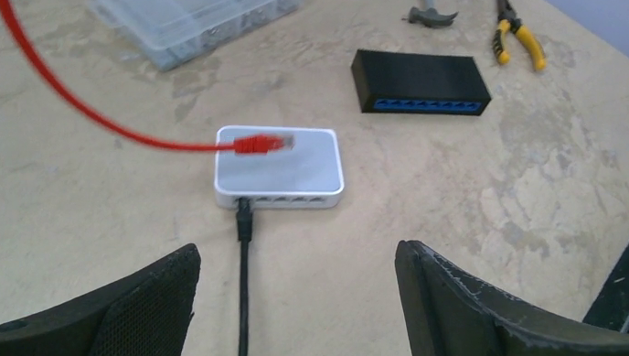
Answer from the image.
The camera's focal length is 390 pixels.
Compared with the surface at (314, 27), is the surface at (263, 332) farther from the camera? no
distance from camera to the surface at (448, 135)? The camera is 40.9 cm from the surface at (448, 135).
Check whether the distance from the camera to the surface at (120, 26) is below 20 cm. no
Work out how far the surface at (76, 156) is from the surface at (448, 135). Around 34.7 cm.
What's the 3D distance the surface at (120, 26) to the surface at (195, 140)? Around 13.9 cm.
